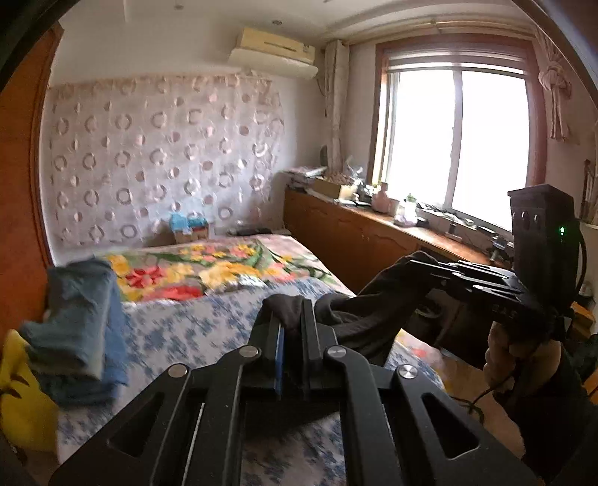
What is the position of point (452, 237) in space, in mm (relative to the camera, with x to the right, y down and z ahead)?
(1079, -103, 1299)

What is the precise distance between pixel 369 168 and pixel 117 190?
7.092 feet

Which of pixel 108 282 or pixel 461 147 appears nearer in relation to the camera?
pixel 108 282

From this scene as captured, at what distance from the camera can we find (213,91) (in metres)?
1.538

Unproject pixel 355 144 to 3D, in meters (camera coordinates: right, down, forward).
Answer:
(0.579, -1.004, 1.934)

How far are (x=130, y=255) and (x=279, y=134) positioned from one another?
1.683m

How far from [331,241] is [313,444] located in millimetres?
1721

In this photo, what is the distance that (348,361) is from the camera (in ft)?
0.228

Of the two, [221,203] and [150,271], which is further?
[221,203]

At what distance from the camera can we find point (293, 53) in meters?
1.515

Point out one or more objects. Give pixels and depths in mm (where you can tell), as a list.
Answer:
- black pants [358, 317]
- yellow cushion [22, 392]
- bed [194, 329]: 415 mm
- long brown wooden cabinet [354, 239]: 1702 mm

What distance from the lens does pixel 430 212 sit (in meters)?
1.451

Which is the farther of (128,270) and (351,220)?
(351,220)

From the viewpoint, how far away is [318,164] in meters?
2.343

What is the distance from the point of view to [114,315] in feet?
0.934

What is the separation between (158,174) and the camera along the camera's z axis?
1.600 meters

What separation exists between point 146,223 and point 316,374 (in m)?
2.068

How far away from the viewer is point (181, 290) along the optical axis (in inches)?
34.75
